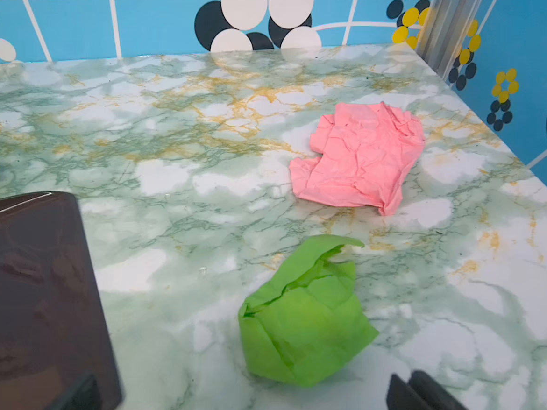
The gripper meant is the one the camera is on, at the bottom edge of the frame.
How deep is the green ball @ (304,316) relative to the fingertips, in the gripper's pointing direction?
(A) 6 cm (B) 10 cm
(A)
Tell me the sideways offset of the green ball @ (304,316) relative to the end effector.
(A) left 3 cm (B) right 3 cm
(B)
